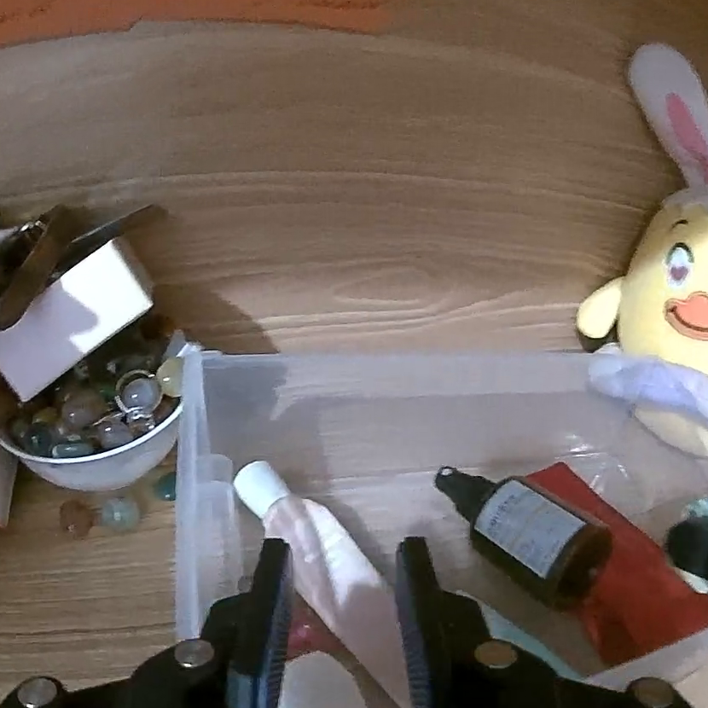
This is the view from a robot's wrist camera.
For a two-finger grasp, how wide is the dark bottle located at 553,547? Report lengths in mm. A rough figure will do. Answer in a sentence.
The real-world width of the dark bottle located at 553,547 is close to 36 mm.
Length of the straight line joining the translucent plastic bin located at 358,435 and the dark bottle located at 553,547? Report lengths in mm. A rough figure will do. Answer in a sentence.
Measured in 3D, the distance from the translucent plastic bin located at 358,435 to the dark bottle located at 553,547 is 108 mm.
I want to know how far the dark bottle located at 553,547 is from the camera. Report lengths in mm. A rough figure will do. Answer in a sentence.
Measured from the camera, the dark bottle located at 553,547 is 186 mm away.
